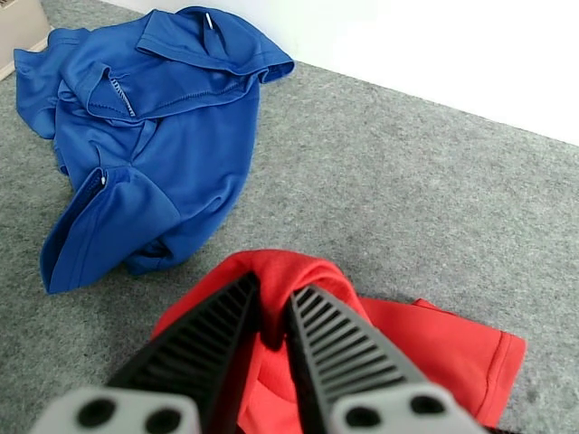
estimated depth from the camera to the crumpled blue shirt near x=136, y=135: 15 in
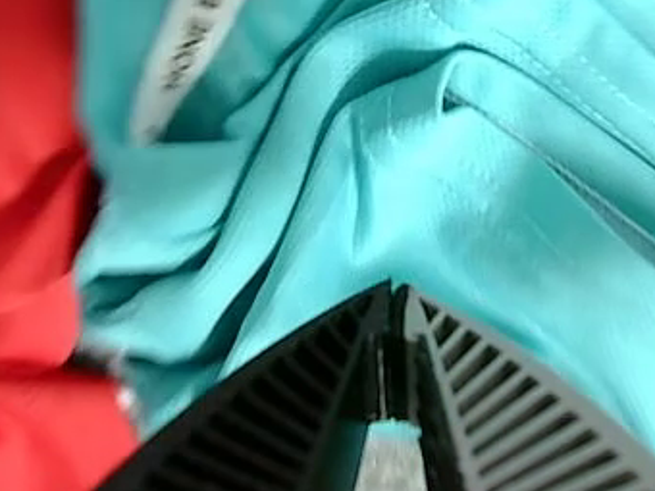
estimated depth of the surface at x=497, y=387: 4 in
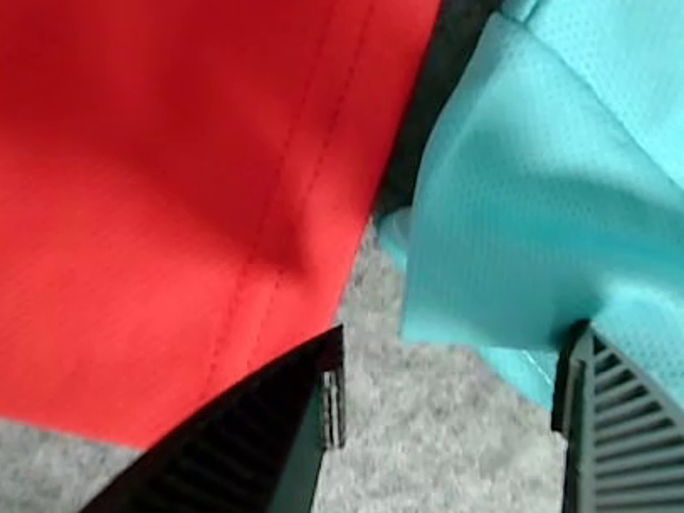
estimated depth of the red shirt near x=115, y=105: 5 in
